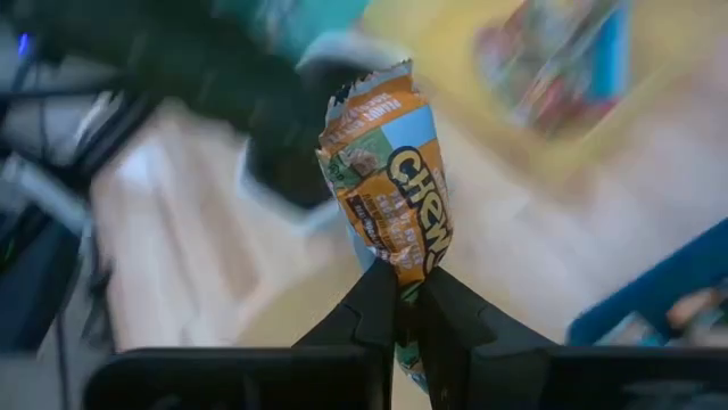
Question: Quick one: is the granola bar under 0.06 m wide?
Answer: Yes

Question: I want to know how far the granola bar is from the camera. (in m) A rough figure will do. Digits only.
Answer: 0.08

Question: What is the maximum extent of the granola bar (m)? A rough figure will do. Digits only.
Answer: 0.05

